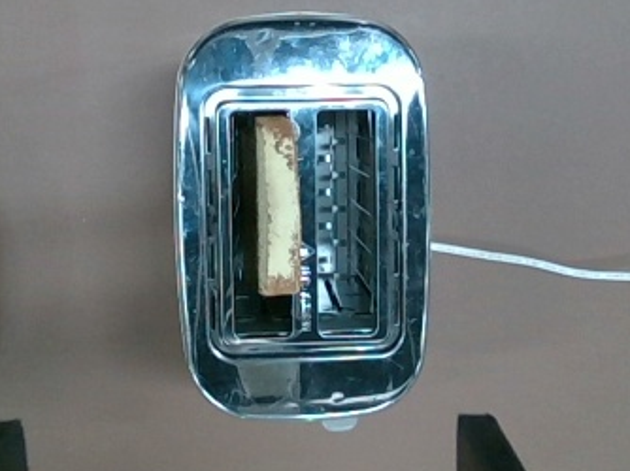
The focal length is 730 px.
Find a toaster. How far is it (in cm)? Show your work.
Location: (300, 377)
Endpoints: (300, 15), (314, 419)
Size in pixels = √((314 - 300)² + (419 - 15)²) = 404 px
Real size ≈ 25.1 cm
Distance from the camera = focal length × real size / size in pixels = 730 × 25.1 / 404 = 45.4 cm
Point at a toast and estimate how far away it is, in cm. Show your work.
Location: (280, 202)
Endpoints: (277, 115), (279, 294)
Size in pixels = √((279 - 277)² + (294 - 115)²) = 179 px
Real size ≈ 11.2 cm
Distance from the camera = focal length × real size / size in pixels = 730 × 11.2 / 179 = 45.7 cm
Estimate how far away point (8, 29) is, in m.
0.604
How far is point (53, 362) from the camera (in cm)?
62.7
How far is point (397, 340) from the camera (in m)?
0.463
